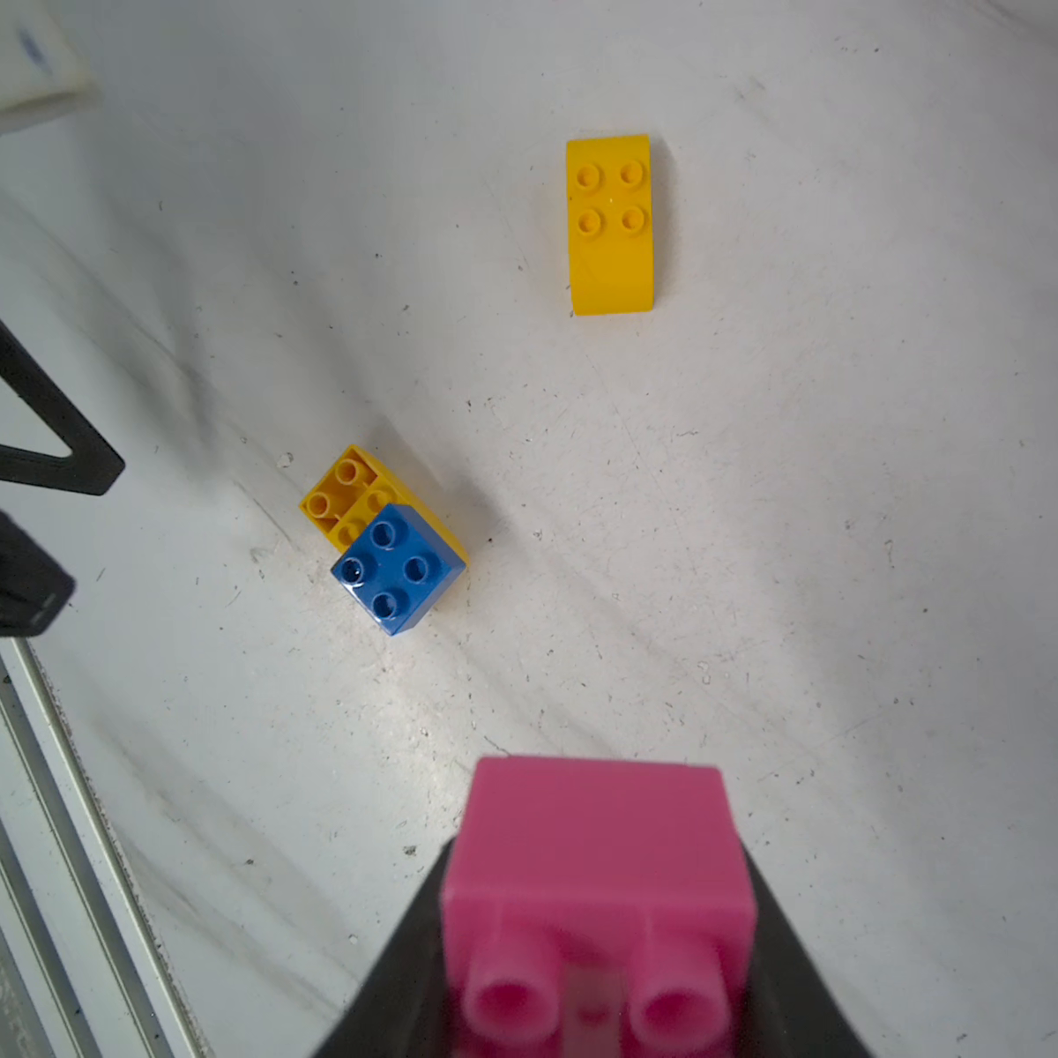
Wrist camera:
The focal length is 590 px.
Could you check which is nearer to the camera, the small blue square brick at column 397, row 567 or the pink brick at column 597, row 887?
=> The pink brick.
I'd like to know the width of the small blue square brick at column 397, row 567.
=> 1.4 inches.
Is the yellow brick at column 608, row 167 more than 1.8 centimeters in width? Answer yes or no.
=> Yes.
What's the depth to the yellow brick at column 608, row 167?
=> 8.8 inches.
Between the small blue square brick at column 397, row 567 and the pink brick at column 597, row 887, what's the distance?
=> 6.4 inches.
